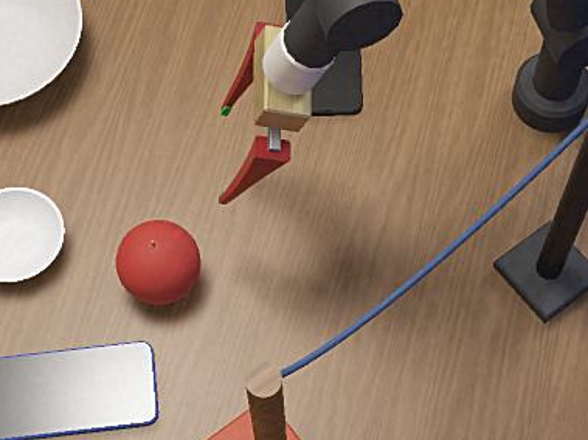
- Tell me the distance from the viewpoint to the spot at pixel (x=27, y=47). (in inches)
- Around 49.4 inches.
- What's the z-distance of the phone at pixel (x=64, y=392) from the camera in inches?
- Around 43.6 inches.
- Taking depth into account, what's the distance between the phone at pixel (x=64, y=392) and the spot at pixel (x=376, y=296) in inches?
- Around 10.8 inches.
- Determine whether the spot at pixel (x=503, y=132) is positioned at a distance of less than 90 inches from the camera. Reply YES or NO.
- YES.
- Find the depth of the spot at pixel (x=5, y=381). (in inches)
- Around 43.8 inches.
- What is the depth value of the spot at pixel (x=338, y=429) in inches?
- Around 43.3 inches.
